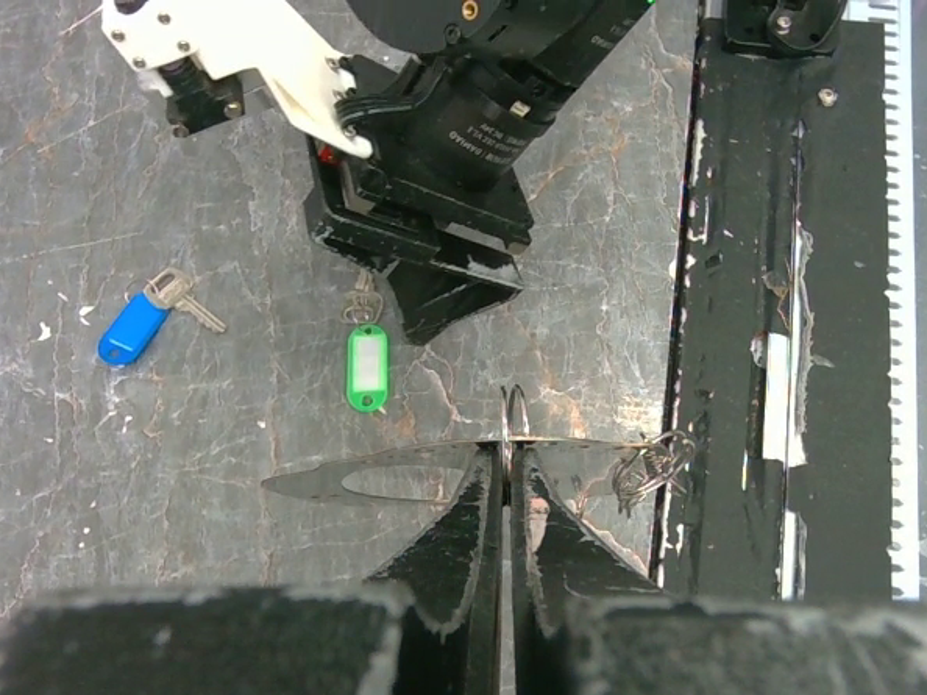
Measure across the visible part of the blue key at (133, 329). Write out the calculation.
Real size: about 4.0 cm
Endpoints: (107, 363), (153, 304)
Apparent size = sqrt((153 - 107)^2 + (363 - 304)^2) = 75 px
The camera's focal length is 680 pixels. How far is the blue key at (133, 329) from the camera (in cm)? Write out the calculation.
Distance = focal length * real size / apparent size = 680 * 4.0 / 75 = 36.3 cm
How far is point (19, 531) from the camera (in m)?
0.348
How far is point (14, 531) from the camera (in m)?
0.348
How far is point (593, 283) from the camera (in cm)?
38.0
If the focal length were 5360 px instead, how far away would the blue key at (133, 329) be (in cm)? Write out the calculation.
Distance = focal length * real size / apparent size = 5360 * 4.0 / 75 = 285.9 cm
